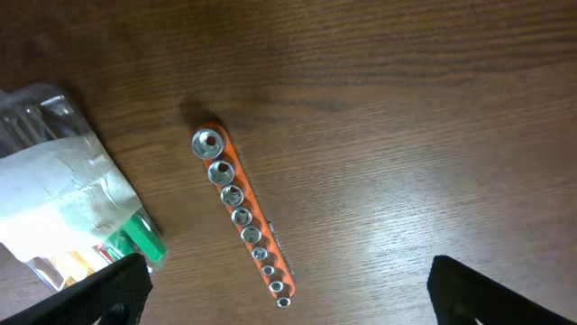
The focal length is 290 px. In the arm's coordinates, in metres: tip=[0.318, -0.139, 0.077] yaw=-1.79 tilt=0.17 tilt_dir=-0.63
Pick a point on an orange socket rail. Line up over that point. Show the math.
Orange socket rail: pixel (267, 243)
Spot straight below the gripper: (276, 181)
Error right in the image ≈ -0.006 m
Error up in the image ≈ -0.039 m
Image right, in the arm's axes = (cos(yaw), sin(yaw)) = (cos(-1.79), sin(-1.79)) = (-0.217, -0.976)
Image up, in the arm's axes = (-sin(yaw), cos(yaw)) = (0.976, -0.217)
Move = error right × image right + error up × image up = -0.006 × (-0.217, -0.976) + (-0.039) × (0.976, -0.217) = (-0.037, 0.014) m
Target = tip + move = (0.318, -0.139) + (-0.037, 0.014) = (0.281, -0.125) m
Length of the move = √((-0.037)² + 0.014²) = 0.040 m
Lined up already (within 0.02 m)? 0.040 ≥ 0.02, so no
